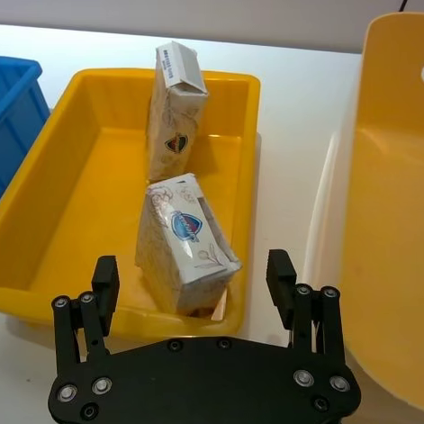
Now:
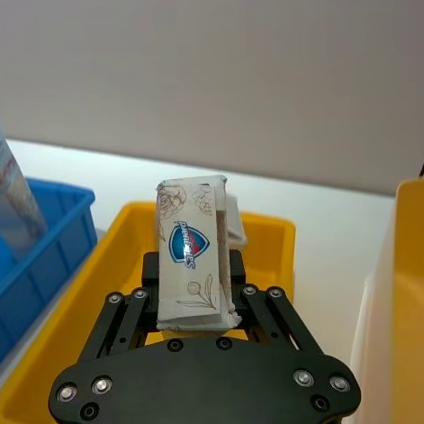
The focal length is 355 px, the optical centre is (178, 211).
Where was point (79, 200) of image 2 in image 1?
[24, 72]
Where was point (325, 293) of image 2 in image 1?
[291, 151]
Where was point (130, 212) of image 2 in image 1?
[82, 81]
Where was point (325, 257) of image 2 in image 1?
[292, 118]
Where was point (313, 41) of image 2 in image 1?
out of view
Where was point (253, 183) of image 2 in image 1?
[217, 47]
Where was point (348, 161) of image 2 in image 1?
[319, 13]
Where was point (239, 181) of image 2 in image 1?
[201, 46]
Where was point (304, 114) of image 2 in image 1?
out of view
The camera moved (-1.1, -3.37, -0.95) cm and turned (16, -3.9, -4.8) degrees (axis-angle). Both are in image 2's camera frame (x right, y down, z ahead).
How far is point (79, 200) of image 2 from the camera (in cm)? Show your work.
Same point in image 1: (24, 72)
Lens distortion: small
Without the rotation = (24, 72) rotated by (-16, 3.9, 4.8) degrees = (68, 169)
Disparity in y = 169 - 200 = -31 px
Pixels from centre = 169 - 211 = -42 px
Depth = (focal length · move down - pixels from centre · move ahead) / disparity = (355 · (-3.37) - (-42) · (-0.95)) / (-31) = (-1196.35 - 39.9) / (-31) = -1236.25 / (-31) = 39.9 cm
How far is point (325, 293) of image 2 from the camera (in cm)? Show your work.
Same point in image 1: (291, 151)
Lens distortion: small
Without the rotation = (291, 151) rotated by (-16, 3.9, 4.8) degrees = (318, 261)
Disparity in y = 261 - 293 = -32 px
Pixels from centre = 261 - 211 = 50 px
Depth = (focal length · move down - pixels from centre · move ahead) / disparity = (355 · (-3.37) - 50 · (-0.95)) / (-32) = (-1196.35 - (-47.5)) / (-32) = -1148.85 / (-32) = 35.9 cm
